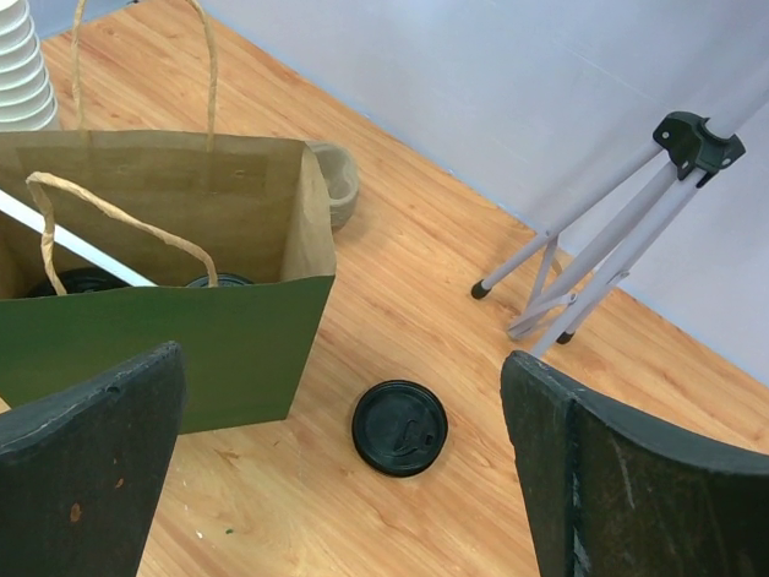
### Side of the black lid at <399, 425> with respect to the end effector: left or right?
right

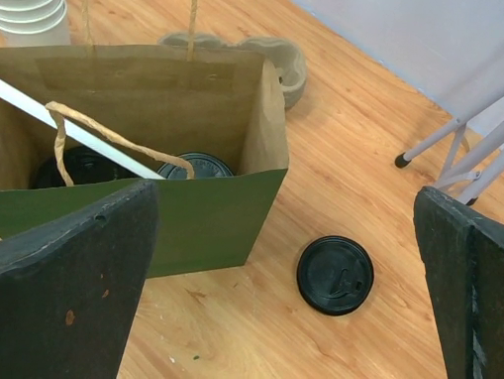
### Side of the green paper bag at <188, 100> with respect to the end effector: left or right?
left

